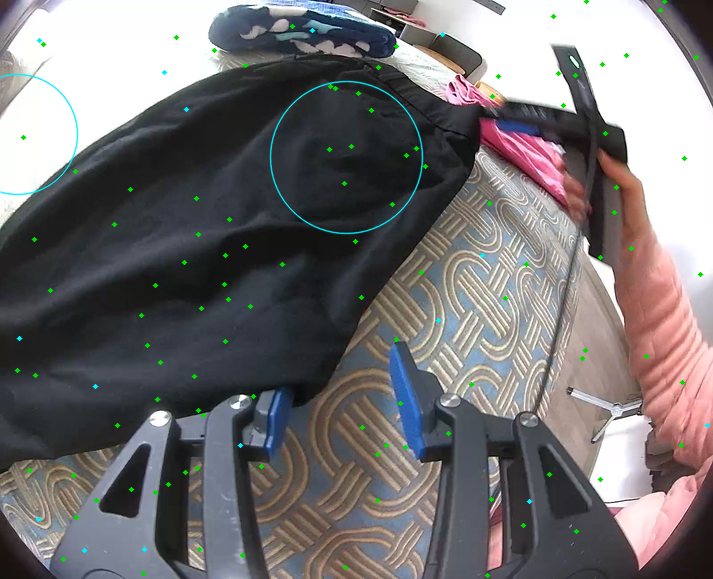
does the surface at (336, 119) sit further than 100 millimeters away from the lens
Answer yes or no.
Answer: yes
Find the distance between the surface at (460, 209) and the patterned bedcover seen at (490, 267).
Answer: 59 millimeters
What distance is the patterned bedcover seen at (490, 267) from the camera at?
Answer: 212 millimeters
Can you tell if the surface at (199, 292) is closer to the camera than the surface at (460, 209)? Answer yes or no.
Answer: yes
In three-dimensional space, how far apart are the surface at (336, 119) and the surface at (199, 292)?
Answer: 167 millimeters
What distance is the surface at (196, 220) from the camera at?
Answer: 135 millimeters
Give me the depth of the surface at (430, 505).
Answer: 119 millimeters
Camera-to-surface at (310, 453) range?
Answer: 121 millimeters
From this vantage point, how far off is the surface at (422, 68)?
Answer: 419 millimeters
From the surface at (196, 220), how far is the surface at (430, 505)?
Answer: 215 millimeters
